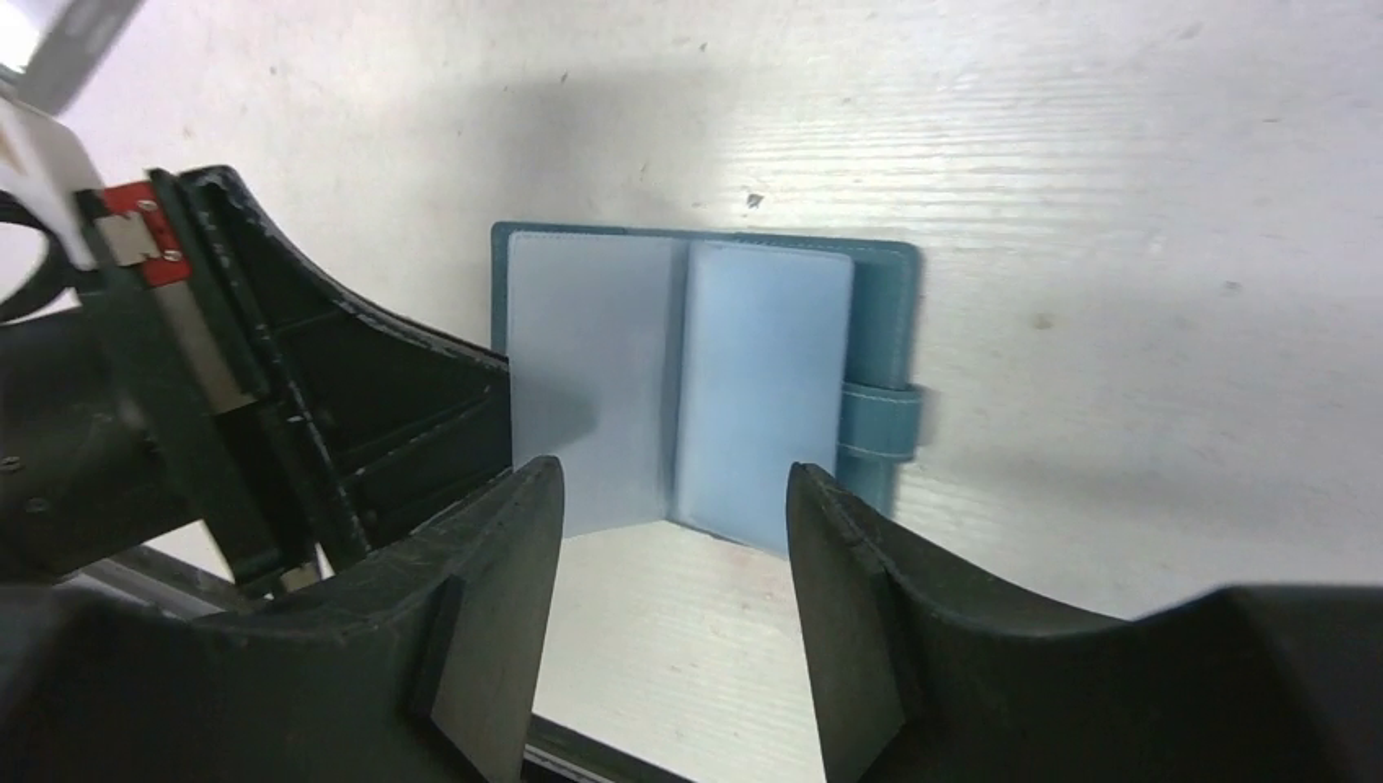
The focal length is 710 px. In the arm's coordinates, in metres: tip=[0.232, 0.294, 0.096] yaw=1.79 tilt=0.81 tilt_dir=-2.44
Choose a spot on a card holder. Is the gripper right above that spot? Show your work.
Card holder: pixel (881, 310)
Where the gripper would land: (783, 411)
Gap right in the picture ≈ 0.025 m
Gap up in the picture ≈ 0.030 m
Picture right, in the arm's axes = (cos(yaw), sin(yaw)) = (cos(1.79), sin(1.79)) = (-0.217, 0.976)
Picture up, in the arm's axes = (-sin(yaw), cos(yaw)) = (-0.976, -0.217)
Move = gap right × picture right + gap up × picture up = 0.025 × (-0.217, 0.976) + 0.030 × (-0.976, -0.217) = (-0.035, 0.018) m
New position = tip + move = (0.232, 0.294) + (-0.035, 0.018) = (0.197, 0.312) m
Distance to move = √((-0.035)² + 0.018²) = 0.039 m
Lined up (within 0.02 m)? 0.039 ≥ 0.02, so no
